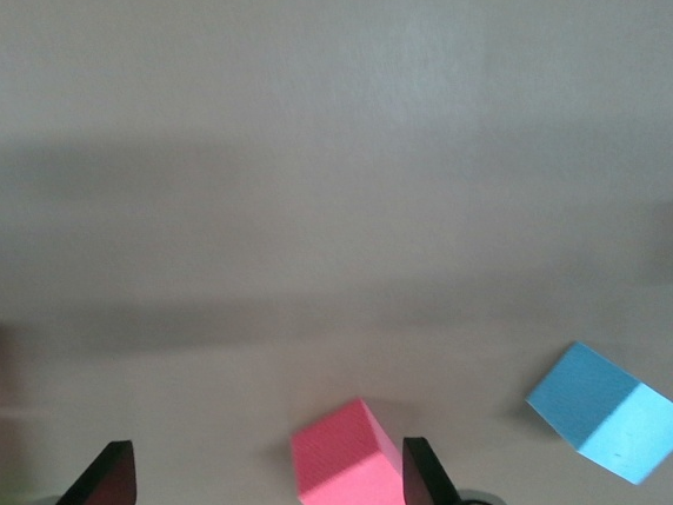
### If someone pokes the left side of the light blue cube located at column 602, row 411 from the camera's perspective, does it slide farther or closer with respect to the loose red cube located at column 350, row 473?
Farther.

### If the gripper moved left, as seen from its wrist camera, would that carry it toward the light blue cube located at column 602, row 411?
No.

